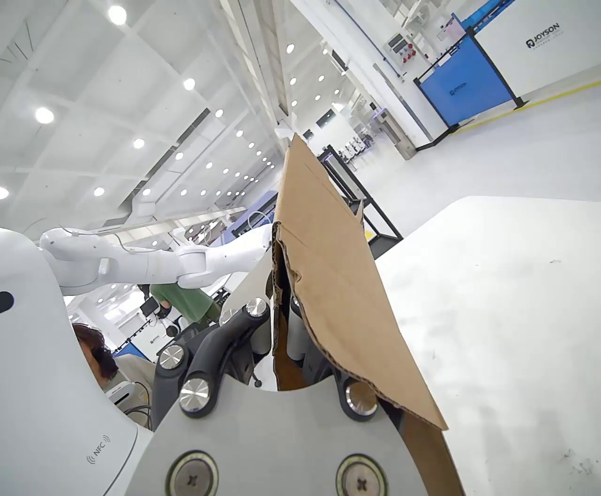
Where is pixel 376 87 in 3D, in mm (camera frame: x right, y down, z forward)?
(1262, -2096, 2886)

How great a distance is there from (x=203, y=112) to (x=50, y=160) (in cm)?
249.6

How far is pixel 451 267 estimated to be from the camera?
0.438 meters

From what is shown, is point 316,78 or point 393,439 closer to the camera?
point 393,439

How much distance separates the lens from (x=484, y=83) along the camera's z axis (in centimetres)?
257.7

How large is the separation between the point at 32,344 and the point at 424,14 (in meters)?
5.764

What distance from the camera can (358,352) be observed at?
0.221 ft

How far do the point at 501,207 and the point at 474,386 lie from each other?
408mm

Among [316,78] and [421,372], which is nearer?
[421,372]

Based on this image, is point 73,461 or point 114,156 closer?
point 73,461

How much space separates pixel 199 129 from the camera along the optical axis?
14.541 ft

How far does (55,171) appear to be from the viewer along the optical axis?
2.996 metres

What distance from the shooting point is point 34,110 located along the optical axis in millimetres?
2313

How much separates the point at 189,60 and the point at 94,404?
4411 mm

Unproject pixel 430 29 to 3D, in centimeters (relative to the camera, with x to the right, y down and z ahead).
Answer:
(251.4, -360.2, 336.9)

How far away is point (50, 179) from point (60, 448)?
4.193m

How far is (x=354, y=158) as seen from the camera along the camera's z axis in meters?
5.058

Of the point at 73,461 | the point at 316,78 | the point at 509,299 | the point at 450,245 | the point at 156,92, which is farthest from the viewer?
the point at 316,78

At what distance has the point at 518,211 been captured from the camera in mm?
408

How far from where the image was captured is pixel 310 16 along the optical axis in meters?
2.766

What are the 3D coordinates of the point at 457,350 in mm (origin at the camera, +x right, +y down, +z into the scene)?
(251, 153, 302)

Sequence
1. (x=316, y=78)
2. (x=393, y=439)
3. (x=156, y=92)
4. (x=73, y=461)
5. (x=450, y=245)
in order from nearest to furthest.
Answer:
(x=393, y=439)
(x=73, y=461)
(x=450, y=245)
(x=156, y=92)
(x=316, y=78)

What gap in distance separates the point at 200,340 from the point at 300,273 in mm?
41
